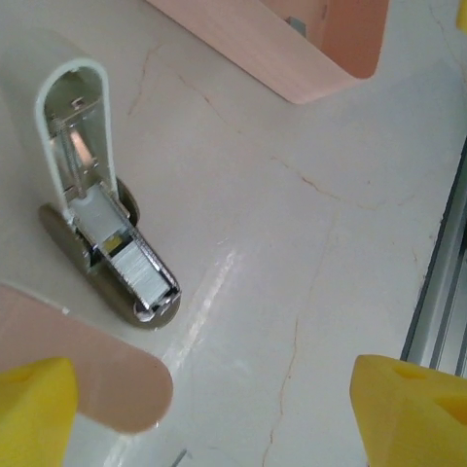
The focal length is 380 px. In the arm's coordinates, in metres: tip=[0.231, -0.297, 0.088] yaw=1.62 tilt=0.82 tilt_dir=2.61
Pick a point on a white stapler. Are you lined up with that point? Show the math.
White stapler: at (81, 146)
Going straight down, the gripper lands at: (171, 364)
Gap right in the picture ≈ -0.030 m
Gap up in the picture ≈ 0.065 m
Picture right, in the arm's axes = (cos(yaw), sin(yaw)) = (cos(1.62), sin(1.62)) = (-0.049, 0.999)
Picture up, in the arm's axes = (-sin(yaw), cos(yaw)) = (-0.999, -0.049)
Move = gap right × picture right + gap up × picture up = -0.030 × (-0.049, 0.999) + 0.065 × (-0.999, -0.049) = (-0.063, -0.033) m
New position = tip + move = (0.231, -0.297) + (-0.063, -0.033) = (0.168, -0.330) m
Distance to move = √((-0.063)² + (-0.033)²) = 0.071 m
Lined up (within 0.02 m)? 0.071 ≥ 0.02, so no
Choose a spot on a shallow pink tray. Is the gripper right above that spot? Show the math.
Shallow pink tray: at (285, 62)
Going straight down, the gripper lands at: (171, 364)
Gap right in the picture ≈ 0.067 m
Gap up in the picture ≈ 0.136 m
Picture right, in the arm's axes = (cos(yaw), sin(yaw)) = (cos(1.62), sin(1.62)) = (-0.049, 0.999)
Picture up, in the arm's axes = (-sin(yaw), cos(yaw)) = (-0.999, -0.049)
Move = gap right × picture right + gap up × picture up = 0.067 × (-0.049, 0.999) + 0.136 × (-0.999, -0.049) = (-0.139, 0.060) m
New position = tip + move = (0.231, -0.297) + (-0.139, 0.060) = (0.092, -0.237) m
Distance to move = √((-0.139)² + 0.060²) = 0.151 m
Lined up (within 0.02 m)? 0.151 ≥ 0.02, so no
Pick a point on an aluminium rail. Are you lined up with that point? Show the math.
Aluminium rail: at (455, 263)
Going straight down, the gripper lands at: (171, 364)
Gap right in the picture ≈ 0.255 m
Gap up in the picture ≈ 0.051 m
Picture right, in the arm's axes = (cos(yaw), sin(yaw)) = (cos(1.62), sin(1.62)) = (-0.049, 0.999)
Picture up, in the arm's axes = (-sin(yaw), cos(yaw)) = (-0.999, -0.049)
Move = gap right × picture right + gap up × picture up = 0.255 × (-0.049, 0.999) + 0.051 × (-0.999, -0.049) = (-0.063, 0.252) m
New position = tip + move = (0.231, -0.297) + (-0.063, 0.252) = (0.168, -0.045) m
Distance to move = √((-0.063)² + 0.252²) = 0.260 m
Lined up (within 0.02 m)? 0.260 ≥ 0.02, so no
